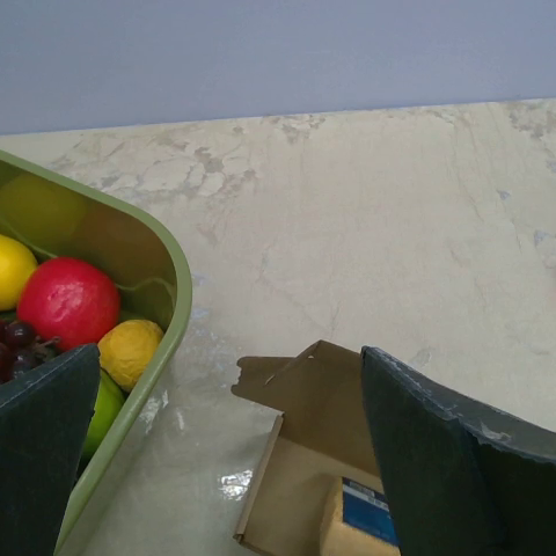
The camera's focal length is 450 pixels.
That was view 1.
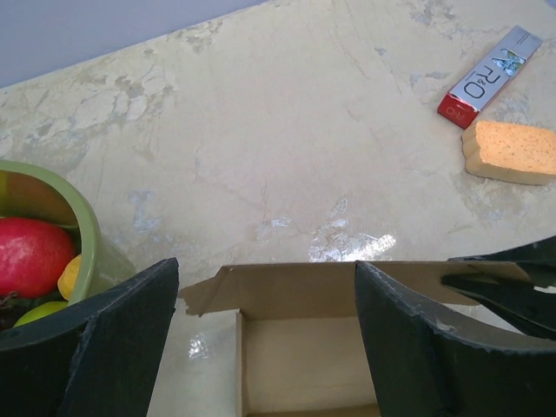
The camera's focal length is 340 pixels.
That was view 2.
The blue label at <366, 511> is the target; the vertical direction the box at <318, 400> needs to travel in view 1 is down.
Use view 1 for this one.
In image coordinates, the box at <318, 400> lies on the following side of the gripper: right.
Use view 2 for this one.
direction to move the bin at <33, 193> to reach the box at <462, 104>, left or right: right
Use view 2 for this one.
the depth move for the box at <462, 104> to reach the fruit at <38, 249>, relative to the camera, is closer
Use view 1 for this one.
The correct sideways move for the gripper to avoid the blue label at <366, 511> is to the left.
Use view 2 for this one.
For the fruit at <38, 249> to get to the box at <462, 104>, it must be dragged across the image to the right.
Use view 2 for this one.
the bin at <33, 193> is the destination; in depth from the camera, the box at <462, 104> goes closer
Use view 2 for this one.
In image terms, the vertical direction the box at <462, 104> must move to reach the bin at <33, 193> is down.
